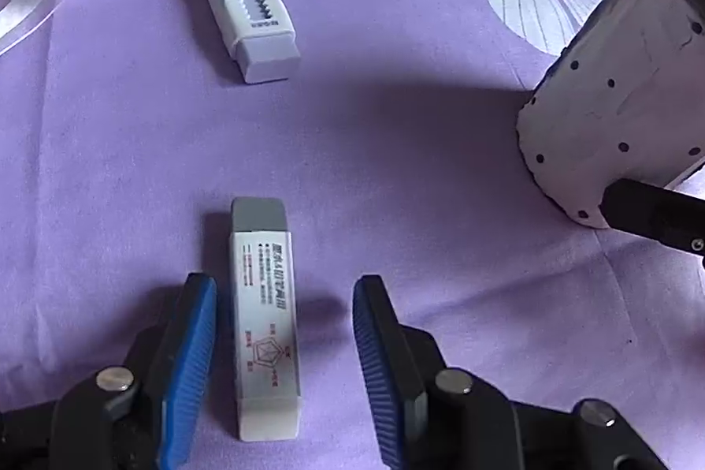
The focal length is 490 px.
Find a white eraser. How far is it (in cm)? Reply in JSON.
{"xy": [264, 322], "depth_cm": 11.6}
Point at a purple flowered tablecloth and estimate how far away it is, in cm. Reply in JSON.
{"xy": [69, 141], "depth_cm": 14.2}
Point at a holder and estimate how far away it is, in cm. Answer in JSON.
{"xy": [652, 94], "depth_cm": 11.7}
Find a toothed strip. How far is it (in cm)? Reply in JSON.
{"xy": [248, 7], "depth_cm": 17.0}
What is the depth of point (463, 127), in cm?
17.7
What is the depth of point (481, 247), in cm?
15.1
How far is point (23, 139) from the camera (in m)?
0.138
